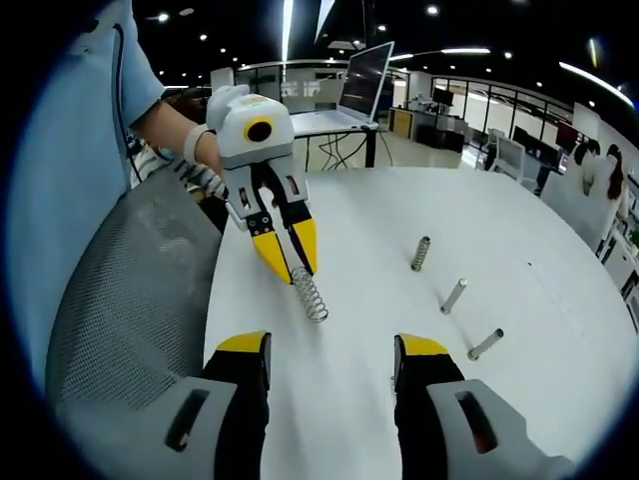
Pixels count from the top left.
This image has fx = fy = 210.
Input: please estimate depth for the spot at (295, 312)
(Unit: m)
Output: ~0.249 metres
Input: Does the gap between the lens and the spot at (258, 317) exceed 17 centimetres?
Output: yes
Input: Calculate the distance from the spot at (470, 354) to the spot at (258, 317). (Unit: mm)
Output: ~267 millimetres
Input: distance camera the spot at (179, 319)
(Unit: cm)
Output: ~21.6 centimetres
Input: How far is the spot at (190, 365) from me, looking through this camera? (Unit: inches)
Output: ~7.7 inches
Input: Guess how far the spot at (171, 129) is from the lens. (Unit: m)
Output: ~0.208 metres
